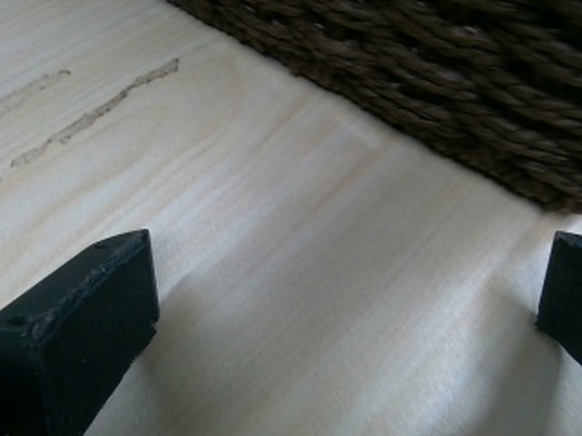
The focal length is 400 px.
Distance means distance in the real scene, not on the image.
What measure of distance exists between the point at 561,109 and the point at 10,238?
148 millimetres

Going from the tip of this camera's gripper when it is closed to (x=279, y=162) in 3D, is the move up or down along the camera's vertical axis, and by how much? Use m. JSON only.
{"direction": "up", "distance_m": 0.024}

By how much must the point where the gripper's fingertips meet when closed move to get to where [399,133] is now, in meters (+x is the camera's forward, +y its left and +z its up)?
(0.011, -0.018, 0.034)

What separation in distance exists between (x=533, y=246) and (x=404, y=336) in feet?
0.15

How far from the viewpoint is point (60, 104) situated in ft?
0.45

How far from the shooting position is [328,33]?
0.385 ft

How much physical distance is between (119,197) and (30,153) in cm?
3.6

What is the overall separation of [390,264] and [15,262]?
0.10 metres

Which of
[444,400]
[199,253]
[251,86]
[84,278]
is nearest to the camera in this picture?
[84,278]

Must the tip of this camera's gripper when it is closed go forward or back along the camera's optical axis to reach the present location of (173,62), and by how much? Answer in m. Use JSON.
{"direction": "forward", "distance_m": 0.030}

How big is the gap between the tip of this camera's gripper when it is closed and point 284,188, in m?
0.02

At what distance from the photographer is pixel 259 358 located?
3.75 inches

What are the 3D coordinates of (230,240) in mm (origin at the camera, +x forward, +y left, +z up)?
(110, 17, -6)

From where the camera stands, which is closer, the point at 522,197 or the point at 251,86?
the point at 522,197

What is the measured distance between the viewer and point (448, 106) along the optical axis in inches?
4.20

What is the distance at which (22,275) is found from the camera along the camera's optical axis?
0.359ft

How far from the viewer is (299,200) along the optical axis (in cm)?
11.4

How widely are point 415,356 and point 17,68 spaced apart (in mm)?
163

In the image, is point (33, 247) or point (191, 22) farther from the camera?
point (191, 22)

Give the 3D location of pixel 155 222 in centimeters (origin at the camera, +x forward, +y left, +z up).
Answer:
(11.4, 3.8, -0.1)

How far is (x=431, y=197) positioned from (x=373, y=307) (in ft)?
0.12

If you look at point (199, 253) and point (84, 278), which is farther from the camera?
point (199, 253)

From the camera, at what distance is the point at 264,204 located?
11.5cm

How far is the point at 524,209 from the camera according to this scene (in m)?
0.11

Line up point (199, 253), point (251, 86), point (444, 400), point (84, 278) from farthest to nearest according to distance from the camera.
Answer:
point (251, 86), point (199, 253), point (444, 400), point (84, 278)

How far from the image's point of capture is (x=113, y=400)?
0.305ft

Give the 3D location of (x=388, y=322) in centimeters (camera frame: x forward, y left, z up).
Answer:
(9.7, -2.4, -2.6)
